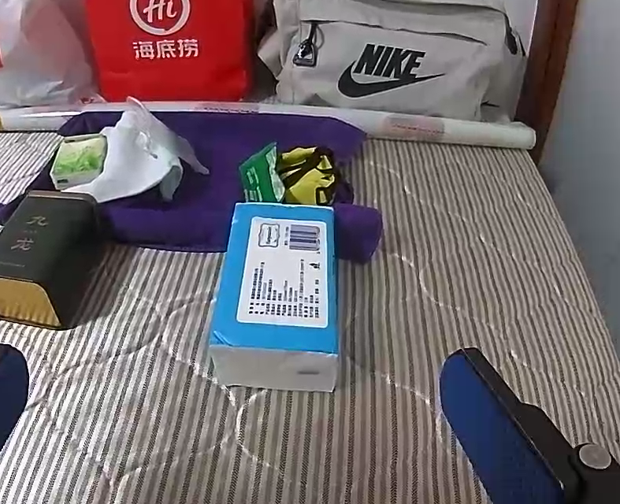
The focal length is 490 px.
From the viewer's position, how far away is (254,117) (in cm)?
59.4

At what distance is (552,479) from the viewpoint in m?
0.07

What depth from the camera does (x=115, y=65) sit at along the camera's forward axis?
63.2cm

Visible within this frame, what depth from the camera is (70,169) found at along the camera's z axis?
0.46m

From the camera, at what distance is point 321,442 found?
336mm

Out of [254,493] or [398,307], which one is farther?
[398,307]

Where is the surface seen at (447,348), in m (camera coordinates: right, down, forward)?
(0.119, 0.083, 0.401)

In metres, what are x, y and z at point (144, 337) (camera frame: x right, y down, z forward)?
(-0.136, 0.074, 0.386)

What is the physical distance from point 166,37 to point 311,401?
51.6 cm

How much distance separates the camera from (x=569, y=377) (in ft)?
1.26

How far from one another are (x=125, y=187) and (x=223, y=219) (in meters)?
0.10

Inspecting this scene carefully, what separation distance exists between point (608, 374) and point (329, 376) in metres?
0.27

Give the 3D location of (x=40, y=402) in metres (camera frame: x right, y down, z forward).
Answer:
(-0.208, 0.126, 0.330)

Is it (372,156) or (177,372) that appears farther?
(372,156)

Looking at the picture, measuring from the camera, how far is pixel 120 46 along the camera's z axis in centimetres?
61.1

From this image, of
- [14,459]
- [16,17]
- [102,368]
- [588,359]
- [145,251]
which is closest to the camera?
[14,459]

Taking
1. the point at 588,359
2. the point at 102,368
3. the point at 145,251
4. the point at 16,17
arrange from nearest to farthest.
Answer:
1. the point at 102,368
2. the point at 588,359
3. the point at 145,251
4. the point at 16,17

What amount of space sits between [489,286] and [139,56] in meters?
0.55

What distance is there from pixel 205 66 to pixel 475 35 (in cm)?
38.5

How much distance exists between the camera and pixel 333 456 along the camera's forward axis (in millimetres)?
329

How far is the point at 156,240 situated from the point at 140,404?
176 mm

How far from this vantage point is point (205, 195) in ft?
1.71

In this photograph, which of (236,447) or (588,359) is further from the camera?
(588,359)
